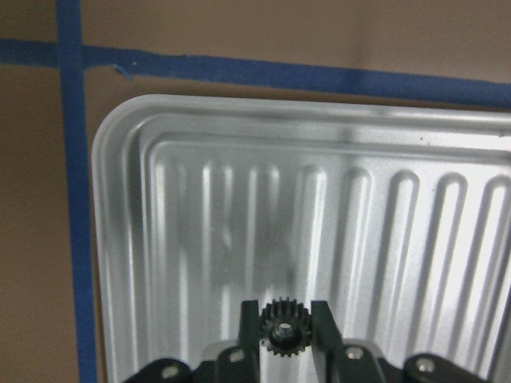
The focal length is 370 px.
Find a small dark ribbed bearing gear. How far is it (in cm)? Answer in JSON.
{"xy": [284, 318], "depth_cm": 14.9}
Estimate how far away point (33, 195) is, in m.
0.169
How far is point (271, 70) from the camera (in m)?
0.151
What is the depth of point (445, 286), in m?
0.171
